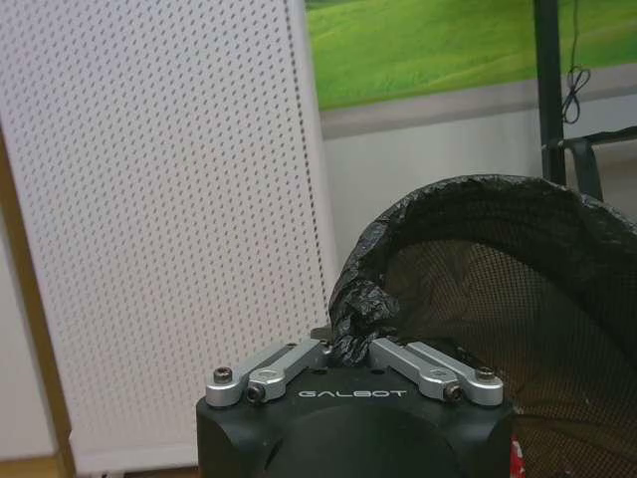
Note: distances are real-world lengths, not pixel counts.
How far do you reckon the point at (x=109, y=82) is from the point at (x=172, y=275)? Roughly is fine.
339 mm
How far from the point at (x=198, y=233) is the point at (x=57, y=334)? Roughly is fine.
332 mm
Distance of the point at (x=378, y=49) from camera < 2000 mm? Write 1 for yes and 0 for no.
1
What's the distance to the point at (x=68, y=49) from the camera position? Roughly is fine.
641 mm
